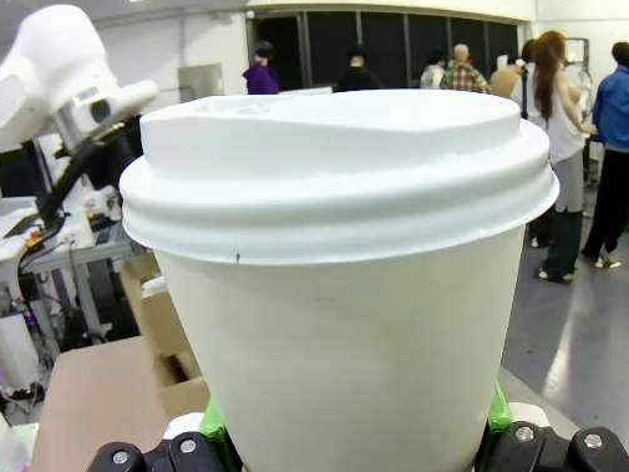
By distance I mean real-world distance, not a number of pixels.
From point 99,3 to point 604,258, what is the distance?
5.497m

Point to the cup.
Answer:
(341, 320)

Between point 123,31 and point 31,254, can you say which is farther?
point 123,31

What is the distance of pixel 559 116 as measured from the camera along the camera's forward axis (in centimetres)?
238.3

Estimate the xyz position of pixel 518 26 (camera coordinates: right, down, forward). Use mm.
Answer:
(3336, -3504, 6441)

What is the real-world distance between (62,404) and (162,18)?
5.960 m

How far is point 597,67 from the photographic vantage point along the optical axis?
16.817 feet

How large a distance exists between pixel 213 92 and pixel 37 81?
5.851m

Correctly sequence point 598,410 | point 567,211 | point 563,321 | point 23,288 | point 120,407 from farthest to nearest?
point 567,211 → point 563,321 → point 23,288 → point 598,410 → point 120,407

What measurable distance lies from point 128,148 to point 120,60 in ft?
19.666

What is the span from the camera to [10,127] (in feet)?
1.371

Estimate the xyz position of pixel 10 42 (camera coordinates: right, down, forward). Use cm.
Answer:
(-399.8, -257.0, 463.3)

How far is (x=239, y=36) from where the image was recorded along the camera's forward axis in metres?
5.823

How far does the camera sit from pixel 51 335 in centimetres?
210.1

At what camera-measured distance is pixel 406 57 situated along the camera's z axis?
616.4 cm

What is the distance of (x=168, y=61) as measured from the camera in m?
5.646

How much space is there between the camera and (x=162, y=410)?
0.726 metres

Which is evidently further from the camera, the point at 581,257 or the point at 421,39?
the point at 421,39
